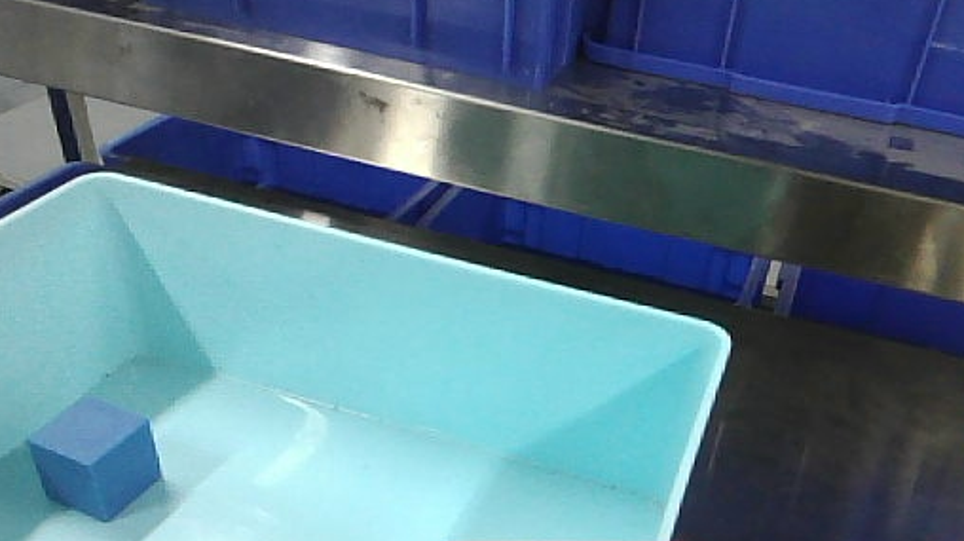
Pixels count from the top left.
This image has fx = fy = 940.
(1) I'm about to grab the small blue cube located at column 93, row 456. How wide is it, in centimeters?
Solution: 5.6
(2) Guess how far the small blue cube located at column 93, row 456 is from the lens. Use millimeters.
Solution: 395
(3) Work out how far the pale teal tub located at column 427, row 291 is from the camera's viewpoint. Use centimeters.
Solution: 43.2
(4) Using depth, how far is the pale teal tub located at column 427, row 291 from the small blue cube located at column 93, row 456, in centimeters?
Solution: 15.8
